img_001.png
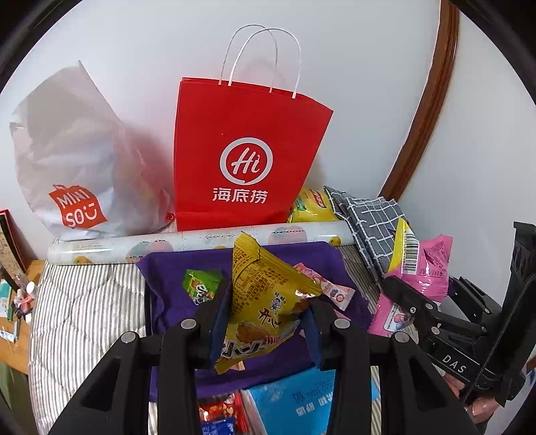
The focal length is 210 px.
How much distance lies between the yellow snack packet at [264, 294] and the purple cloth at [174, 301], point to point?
Somewhere around 225 mm.
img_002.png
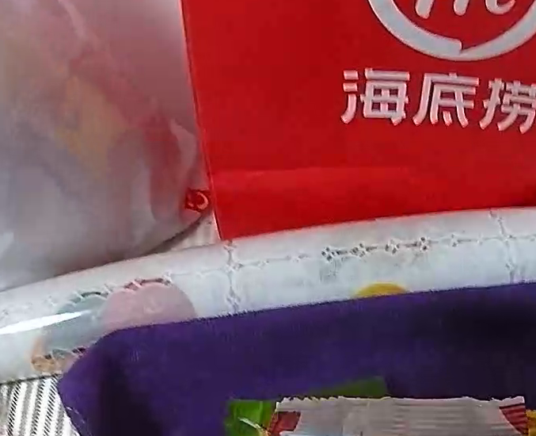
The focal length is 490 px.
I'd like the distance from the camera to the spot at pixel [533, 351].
About 190 mm.
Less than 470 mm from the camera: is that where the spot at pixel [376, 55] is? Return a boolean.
True
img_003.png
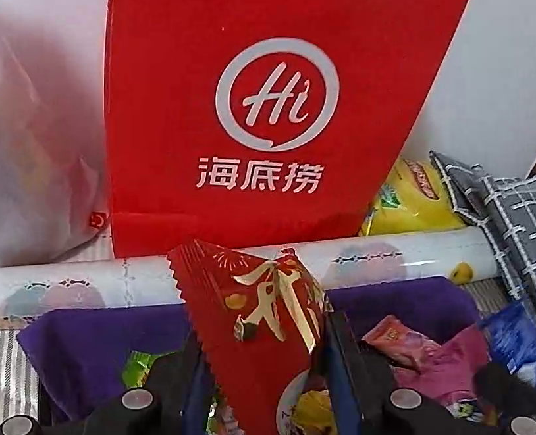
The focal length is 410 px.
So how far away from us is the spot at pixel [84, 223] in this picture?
The camera is 315 mm from the spot at pixel [84, 223].
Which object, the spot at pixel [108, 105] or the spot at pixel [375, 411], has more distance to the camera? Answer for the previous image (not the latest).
It would be the spot at pixel [108, 105].
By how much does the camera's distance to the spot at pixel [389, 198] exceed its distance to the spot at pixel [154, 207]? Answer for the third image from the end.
The spot at pixel [389, 198] is 319 mm farther back.
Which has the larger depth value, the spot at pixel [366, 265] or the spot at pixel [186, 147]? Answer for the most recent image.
The spot at pixel [366, 265], it's more distant.
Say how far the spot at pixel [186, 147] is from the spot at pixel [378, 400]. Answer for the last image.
Somewhere around 222 mm.
